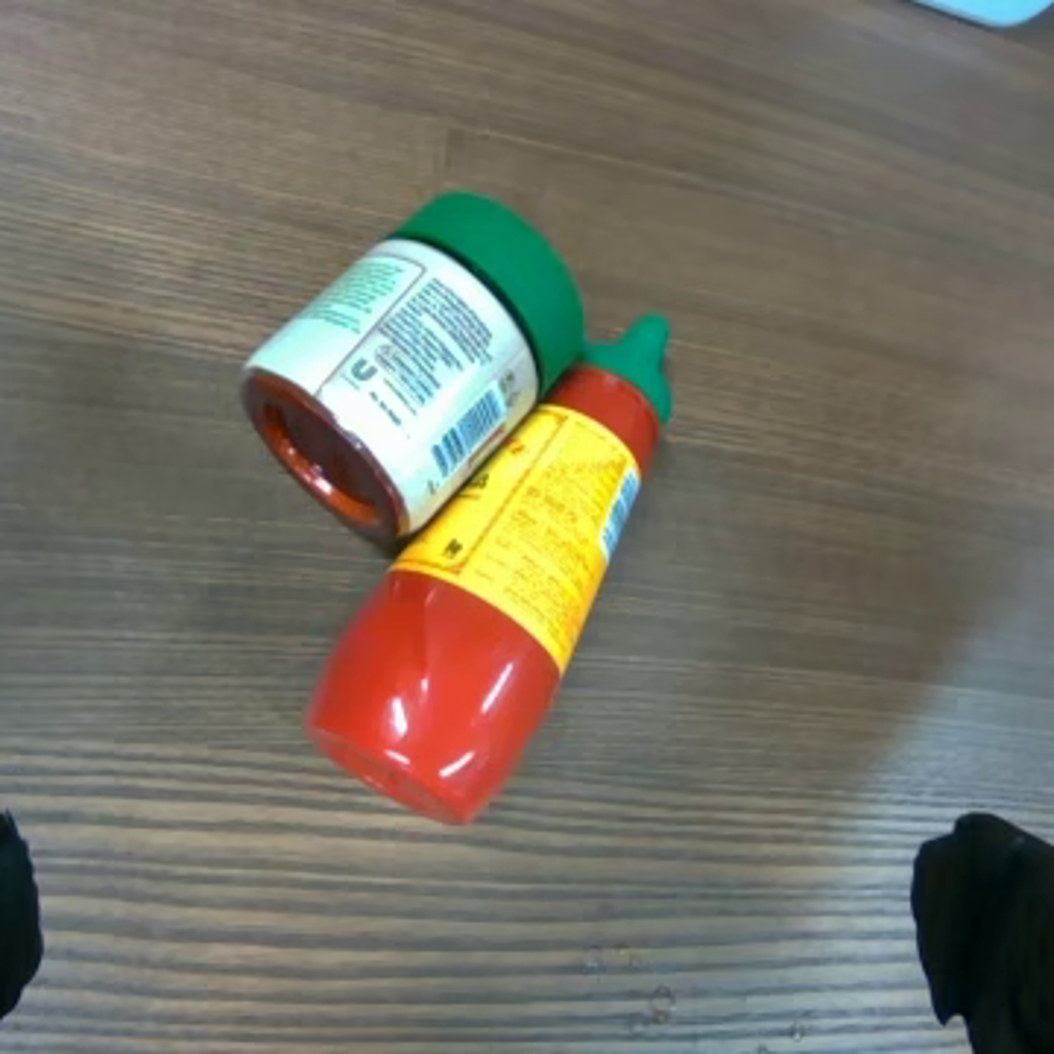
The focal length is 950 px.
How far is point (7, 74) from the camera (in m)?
0.287
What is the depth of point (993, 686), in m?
0.382
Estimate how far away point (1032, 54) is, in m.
0.453
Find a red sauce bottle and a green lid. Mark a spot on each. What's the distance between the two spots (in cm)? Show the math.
Red sauce bottle: at (452, 654), depth ≈ 24.5 cm
Green lid: at (466, 223), depth ≈ 26.5 cm
Difference in the image plane ≈ 11.8 cm
Depth difference = 26.5 - 24.5 = 2.0 cm
Distance = √(difference in the image plane² + depth difference²) = √(11.8² + 2.0²) = 12.0 cm
